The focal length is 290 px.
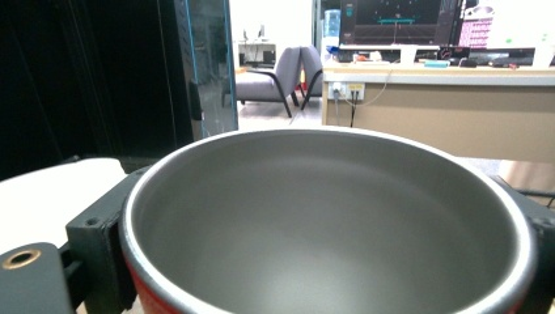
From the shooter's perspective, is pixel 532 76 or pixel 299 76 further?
pixel 299 76

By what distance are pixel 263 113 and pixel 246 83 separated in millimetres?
410

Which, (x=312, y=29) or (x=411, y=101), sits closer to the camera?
(x=411, y=101)

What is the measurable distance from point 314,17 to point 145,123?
4080 millimetres

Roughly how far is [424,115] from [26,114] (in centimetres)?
162.8

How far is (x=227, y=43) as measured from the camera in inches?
68.47

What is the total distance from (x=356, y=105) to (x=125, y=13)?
1060 mm

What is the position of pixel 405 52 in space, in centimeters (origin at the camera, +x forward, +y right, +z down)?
(135.3, 61.3, -49.7)

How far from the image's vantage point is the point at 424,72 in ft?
4.123

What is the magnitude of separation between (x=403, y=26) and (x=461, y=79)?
0.534m

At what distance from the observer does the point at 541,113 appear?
1236 millimetres

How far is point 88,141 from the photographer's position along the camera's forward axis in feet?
4.161

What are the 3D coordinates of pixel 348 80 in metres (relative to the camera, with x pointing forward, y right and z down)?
(1.332, 0.337, -0.358)

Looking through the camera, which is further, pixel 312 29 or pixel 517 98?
pixel 312 29

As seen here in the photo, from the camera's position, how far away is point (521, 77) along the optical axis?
3.839 ft

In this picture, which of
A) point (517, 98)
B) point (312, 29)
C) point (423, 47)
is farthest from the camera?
point (312, 29)

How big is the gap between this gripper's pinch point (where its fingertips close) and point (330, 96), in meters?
1.324

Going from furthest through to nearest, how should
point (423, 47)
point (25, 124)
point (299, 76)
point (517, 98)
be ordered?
point (299, 76), point (423, 47), point (517, 98), point (25, 124)

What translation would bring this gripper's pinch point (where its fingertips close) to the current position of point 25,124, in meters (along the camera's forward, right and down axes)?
(0.914, -0.922, -0.122)

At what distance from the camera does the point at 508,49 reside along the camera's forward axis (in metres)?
1.466

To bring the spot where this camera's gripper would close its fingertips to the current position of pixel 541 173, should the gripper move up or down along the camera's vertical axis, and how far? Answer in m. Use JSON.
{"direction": "down", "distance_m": 0.082}

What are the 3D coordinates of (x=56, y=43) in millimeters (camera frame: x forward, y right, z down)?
(1101, -858, -441)

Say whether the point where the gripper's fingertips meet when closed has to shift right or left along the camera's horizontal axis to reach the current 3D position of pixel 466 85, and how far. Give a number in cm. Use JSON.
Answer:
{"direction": "right", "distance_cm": 82.9}

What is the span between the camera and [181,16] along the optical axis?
46.44 inches

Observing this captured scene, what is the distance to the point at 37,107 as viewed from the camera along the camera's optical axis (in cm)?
105.7

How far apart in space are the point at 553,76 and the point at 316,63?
2501 mm

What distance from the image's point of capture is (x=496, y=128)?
1292 mm
